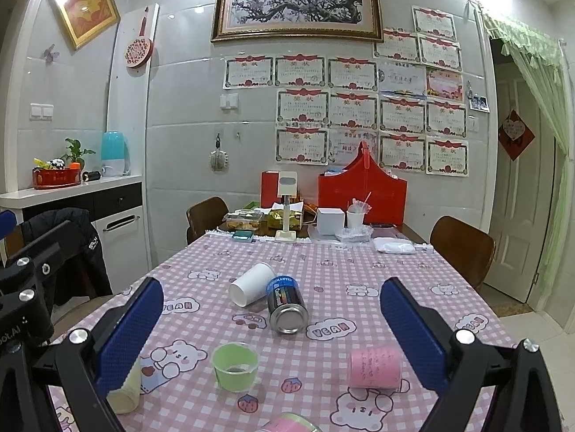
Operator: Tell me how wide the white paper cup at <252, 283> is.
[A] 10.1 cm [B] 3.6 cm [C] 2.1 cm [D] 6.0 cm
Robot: D
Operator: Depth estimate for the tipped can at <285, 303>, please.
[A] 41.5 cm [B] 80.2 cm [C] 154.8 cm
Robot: A
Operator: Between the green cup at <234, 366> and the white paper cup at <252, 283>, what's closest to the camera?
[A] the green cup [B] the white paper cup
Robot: A
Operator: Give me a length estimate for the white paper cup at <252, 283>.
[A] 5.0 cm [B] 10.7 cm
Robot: B
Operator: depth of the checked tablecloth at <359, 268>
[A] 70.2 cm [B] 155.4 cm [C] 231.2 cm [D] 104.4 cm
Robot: A
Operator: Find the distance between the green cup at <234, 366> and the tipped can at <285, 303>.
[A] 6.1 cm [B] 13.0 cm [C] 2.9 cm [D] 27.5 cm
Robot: B
